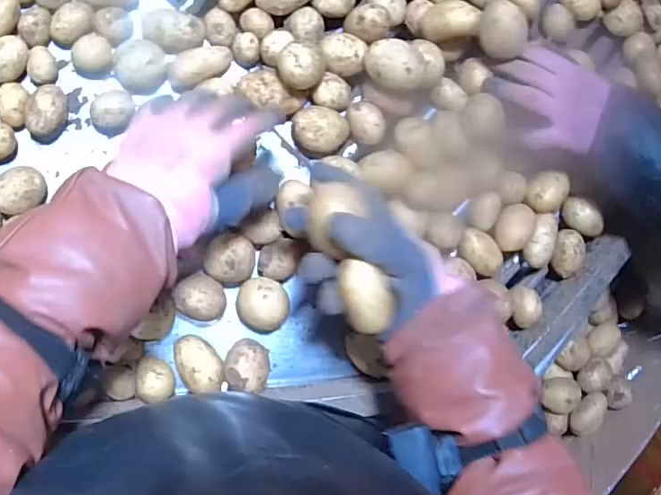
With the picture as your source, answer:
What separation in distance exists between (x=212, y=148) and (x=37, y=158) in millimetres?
219

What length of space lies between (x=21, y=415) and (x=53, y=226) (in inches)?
4.62

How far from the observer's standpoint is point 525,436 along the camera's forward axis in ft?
1.236

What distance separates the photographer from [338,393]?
21.21 inches

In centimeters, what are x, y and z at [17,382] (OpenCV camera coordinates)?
(-16.4, 7.0, 25.1)

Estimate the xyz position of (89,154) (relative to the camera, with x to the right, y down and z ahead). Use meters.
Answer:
(-0.228, -0.096, 0.497)

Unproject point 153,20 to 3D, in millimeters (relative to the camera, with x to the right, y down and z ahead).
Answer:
(-150, -219, 472)

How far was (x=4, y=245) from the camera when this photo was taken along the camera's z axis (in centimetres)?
29.3

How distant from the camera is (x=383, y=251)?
1.312 feet

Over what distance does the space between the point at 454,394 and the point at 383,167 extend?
0.796ft

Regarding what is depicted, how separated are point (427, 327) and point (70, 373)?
24.9 centimetres

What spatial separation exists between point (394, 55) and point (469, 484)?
364 millimetres

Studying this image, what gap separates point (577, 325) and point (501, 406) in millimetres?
286

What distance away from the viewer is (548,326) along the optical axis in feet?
1.923

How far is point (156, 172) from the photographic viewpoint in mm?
375

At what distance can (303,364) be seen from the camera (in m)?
0.569

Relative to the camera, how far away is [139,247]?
328 mm

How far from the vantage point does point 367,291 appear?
1.343 feet
